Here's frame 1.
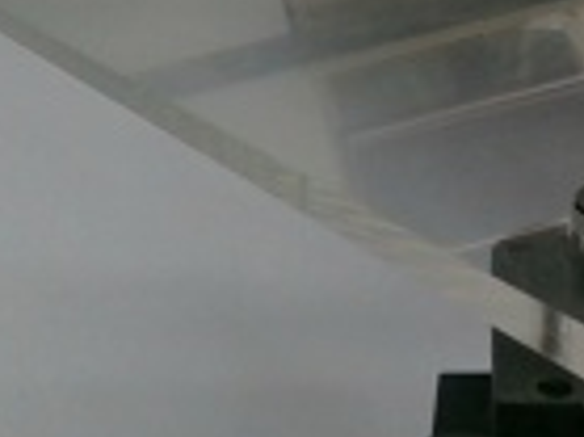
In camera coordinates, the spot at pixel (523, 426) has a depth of 7.6 centimetres.
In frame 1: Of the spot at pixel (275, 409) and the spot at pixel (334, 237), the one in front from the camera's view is the spot at pixel (275, 409).
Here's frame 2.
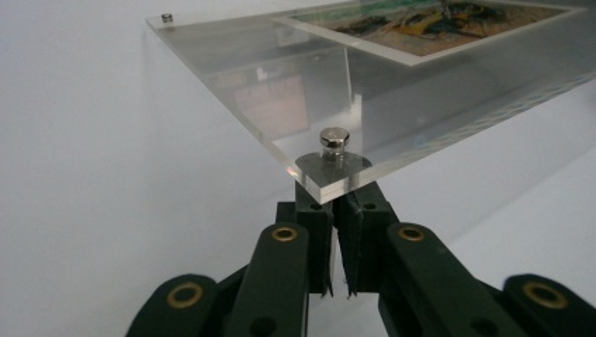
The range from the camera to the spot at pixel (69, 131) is 16.6 centimetres.
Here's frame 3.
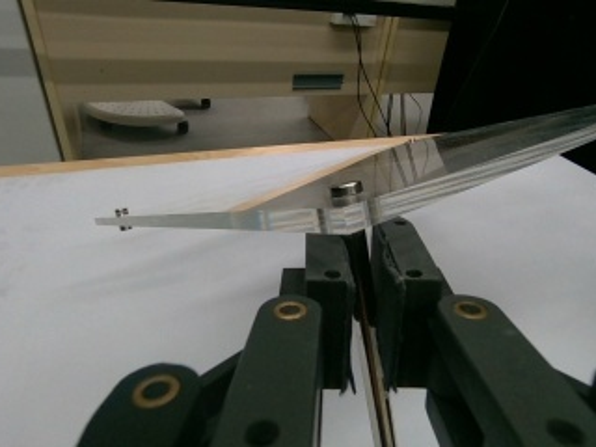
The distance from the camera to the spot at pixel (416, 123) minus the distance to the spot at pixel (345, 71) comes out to 39.2 centimetres.
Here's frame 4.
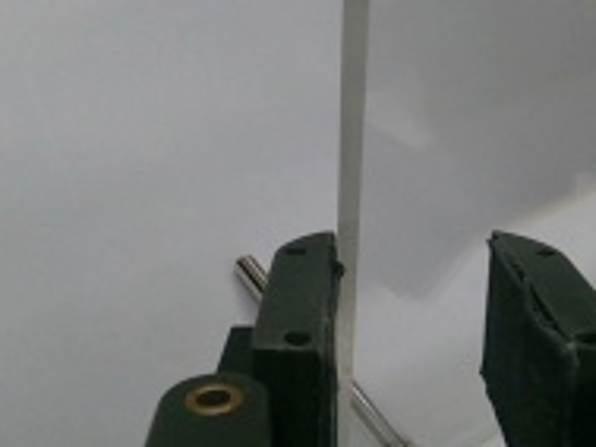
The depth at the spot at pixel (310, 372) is 7.7 centimetres.
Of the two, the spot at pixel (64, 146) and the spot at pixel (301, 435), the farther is the spot at pixel (64, 146).
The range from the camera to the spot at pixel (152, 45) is 22.5 centimetres.
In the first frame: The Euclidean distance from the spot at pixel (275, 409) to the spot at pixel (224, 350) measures 1.5 centimetres.
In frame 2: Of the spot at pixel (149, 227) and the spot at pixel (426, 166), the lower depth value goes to the spot at pixel (149, 227).
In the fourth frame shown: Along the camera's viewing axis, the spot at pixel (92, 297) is 16.7 centimetres out.
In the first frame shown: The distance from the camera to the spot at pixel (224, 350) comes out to 16.8 centimetres.
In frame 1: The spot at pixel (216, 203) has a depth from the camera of 19.6 centimetres.
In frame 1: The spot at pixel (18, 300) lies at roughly 17.5 centimetres from the camera.
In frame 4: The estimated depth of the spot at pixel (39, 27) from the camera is 22.3 centimetres.
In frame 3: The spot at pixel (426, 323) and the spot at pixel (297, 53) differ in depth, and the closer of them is the spot at pixel (426, 323).
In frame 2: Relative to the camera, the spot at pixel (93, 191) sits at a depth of 14.4 centimetres.
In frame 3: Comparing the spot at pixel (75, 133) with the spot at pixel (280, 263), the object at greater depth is the spot at pixel (75, 133).
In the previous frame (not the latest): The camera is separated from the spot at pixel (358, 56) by 149.8 centimetres.
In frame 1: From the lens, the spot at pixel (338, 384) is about 16.4 centimetres away.
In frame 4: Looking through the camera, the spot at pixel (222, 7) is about 24.2 centimetres away.
